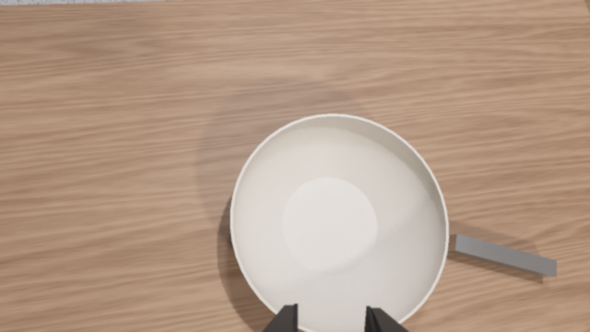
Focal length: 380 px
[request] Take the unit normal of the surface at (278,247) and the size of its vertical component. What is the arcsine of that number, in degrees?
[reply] 63 degrees
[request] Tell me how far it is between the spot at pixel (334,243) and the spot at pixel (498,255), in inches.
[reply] 3.7 inches
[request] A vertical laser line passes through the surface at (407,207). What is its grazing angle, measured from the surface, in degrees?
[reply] 52 degrees
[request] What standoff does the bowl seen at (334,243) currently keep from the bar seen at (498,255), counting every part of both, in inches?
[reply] 0.8 inches
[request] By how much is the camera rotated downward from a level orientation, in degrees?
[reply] 71 degrees
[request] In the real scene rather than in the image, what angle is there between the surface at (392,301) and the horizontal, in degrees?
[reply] 48 degrees
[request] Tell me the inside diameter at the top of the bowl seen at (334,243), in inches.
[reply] 4.3 inches
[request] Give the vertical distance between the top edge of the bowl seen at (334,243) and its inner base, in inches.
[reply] 1.1 inches
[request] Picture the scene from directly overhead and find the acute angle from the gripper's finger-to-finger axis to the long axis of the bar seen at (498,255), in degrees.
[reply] 11 degrees
